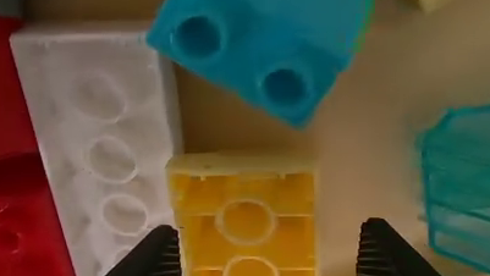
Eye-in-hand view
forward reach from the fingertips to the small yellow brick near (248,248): 1.2 cm
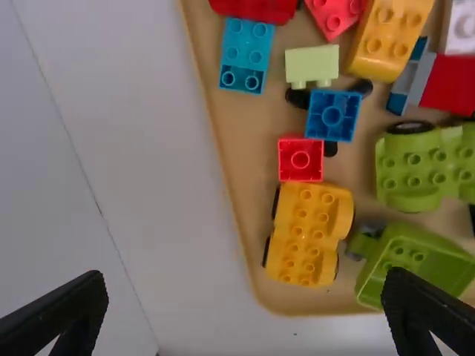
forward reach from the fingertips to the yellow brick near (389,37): 12.3 cm
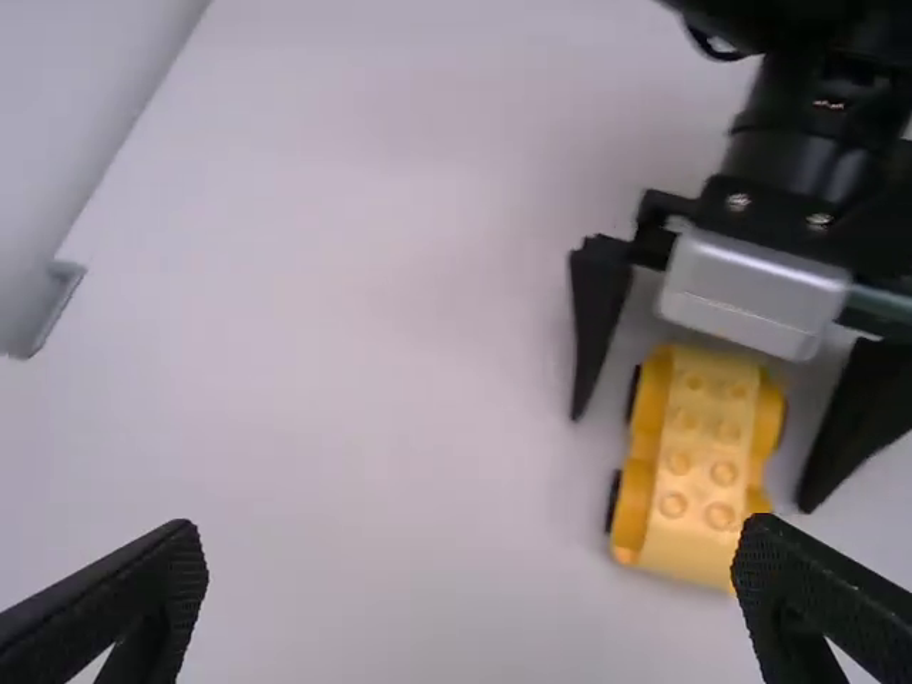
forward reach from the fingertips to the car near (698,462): 9.7 cm
